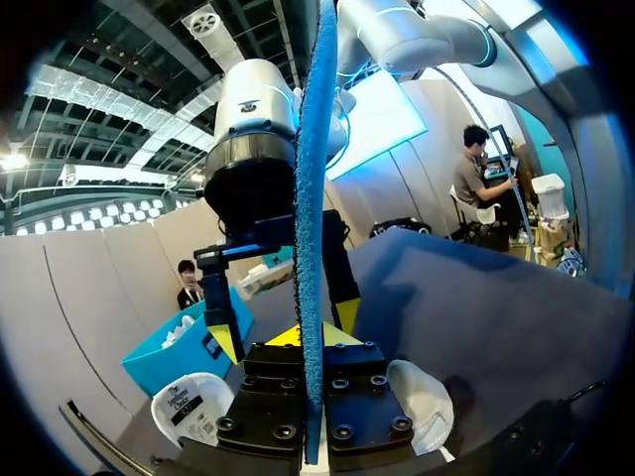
Can you tell how far the spot at pixel 418,217 is from the camera?
1.98m
At what distance from the camera does the spot at pixel 278,277 appear?
2.15m
Which is farther out, the spot at pixel 472,149 or the spot at pixel 166,348?
the spot at pixel 472,149
Give me the depth of the spot at pixel 208,334.
0.41m
How much is the distance from the spot at pixel 418,217 to the spot at pixel 446,190?
0.43m
Is distance camera to the spot at pixel 446,190 smaller than 0.7m? Write 1 for yes and 0 for no.
0
